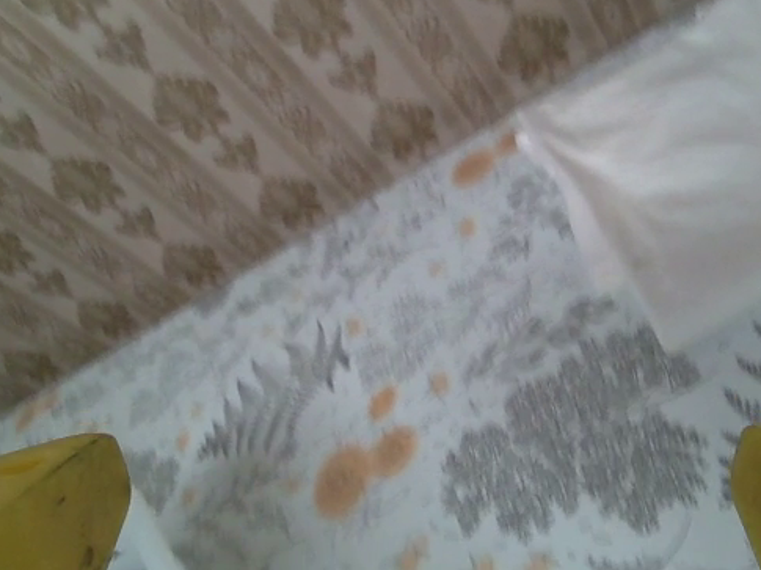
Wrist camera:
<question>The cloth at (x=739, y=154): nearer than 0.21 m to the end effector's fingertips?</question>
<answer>no</answer>
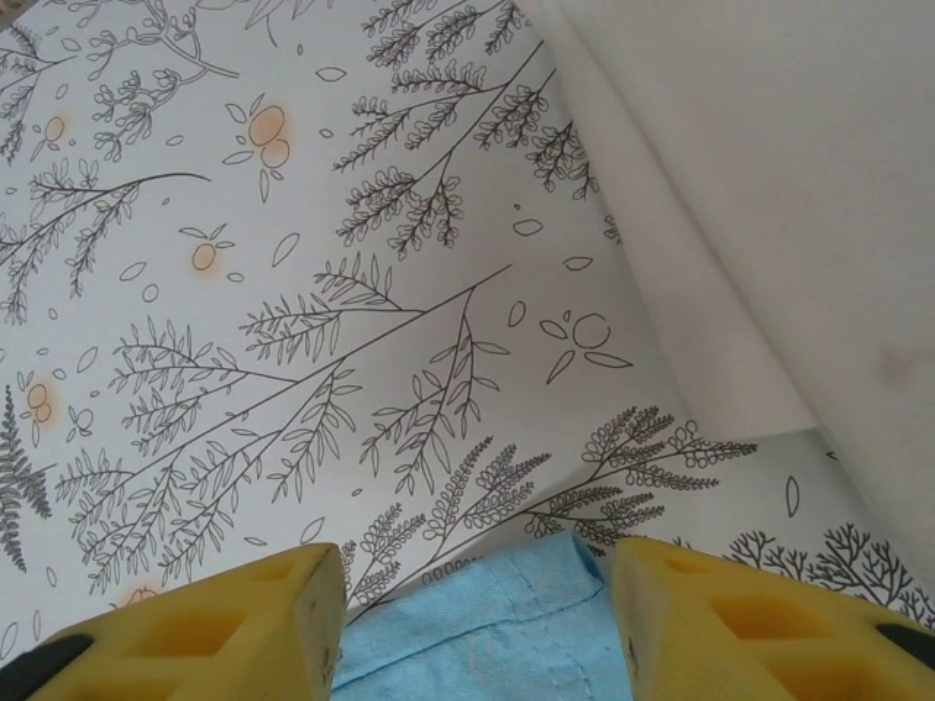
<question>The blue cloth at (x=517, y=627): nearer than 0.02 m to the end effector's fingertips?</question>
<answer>no</answer>
